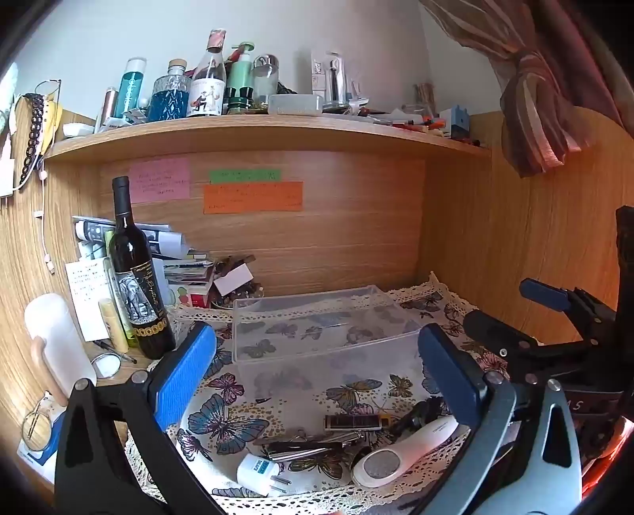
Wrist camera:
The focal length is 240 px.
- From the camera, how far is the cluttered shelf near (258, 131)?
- 27.5 centimeters.
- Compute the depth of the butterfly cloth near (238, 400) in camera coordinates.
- 26.0 centimeters.
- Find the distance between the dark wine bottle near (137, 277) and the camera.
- 27.5 centimeters.
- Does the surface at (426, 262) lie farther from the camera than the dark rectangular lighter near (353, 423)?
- Yes.
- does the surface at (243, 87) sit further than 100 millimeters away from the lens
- Yes.
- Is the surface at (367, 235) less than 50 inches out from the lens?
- Yes.
